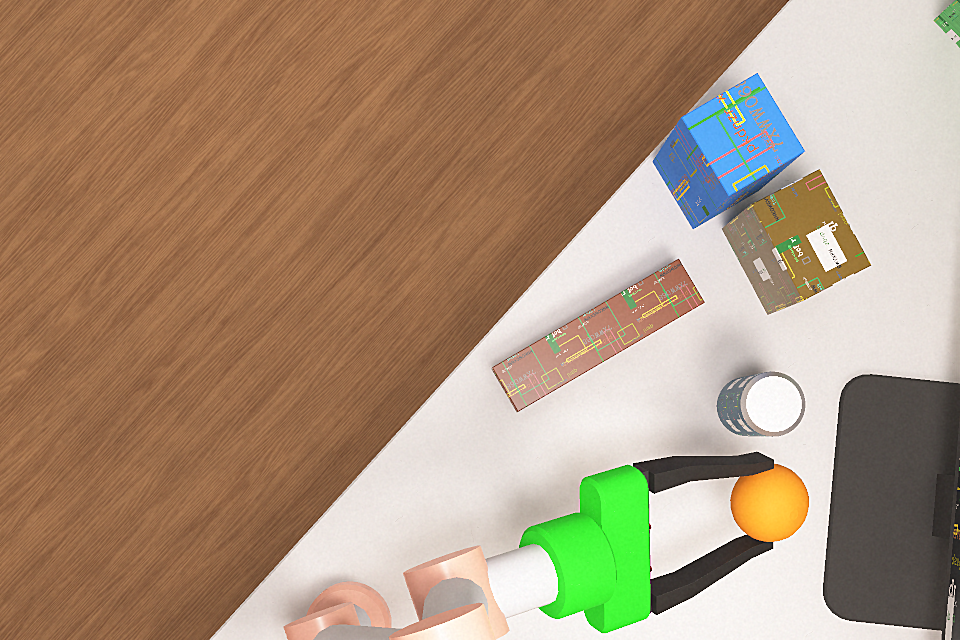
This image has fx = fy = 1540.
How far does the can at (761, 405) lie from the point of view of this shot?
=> 1.25 m
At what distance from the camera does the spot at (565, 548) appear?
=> 1.07 m
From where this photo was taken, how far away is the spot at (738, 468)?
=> 1.15 m
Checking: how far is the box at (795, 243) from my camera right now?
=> 1.24 m
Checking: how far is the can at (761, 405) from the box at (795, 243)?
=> 0.13 m
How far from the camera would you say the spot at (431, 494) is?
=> 1.38 m
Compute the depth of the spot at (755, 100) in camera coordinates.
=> 1.20 m
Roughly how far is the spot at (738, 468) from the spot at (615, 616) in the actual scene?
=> 0.15 m
